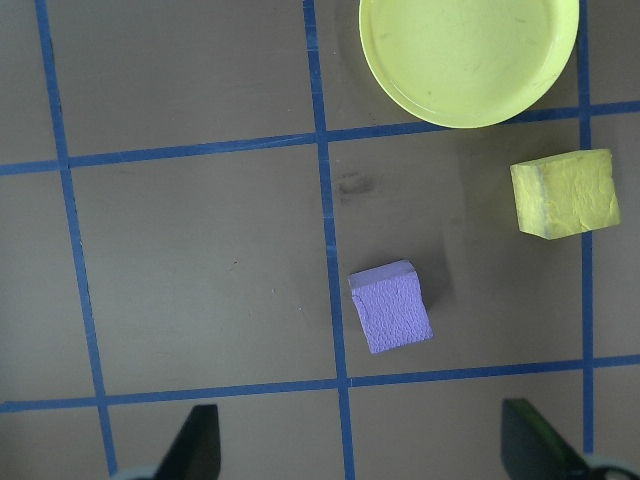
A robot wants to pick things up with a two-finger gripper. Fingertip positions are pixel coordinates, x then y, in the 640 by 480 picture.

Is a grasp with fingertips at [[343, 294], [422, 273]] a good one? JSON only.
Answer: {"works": true}

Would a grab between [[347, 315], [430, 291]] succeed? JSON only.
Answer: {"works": true}

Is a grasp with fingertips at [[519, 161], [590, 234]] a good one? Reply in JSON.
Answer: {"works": true}

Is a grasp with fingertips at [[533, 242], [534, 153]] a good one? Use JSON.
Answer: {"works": true}

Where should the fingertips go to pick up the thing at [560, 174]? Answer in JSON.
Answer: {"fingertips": [[544, 144], [578, 239]]}

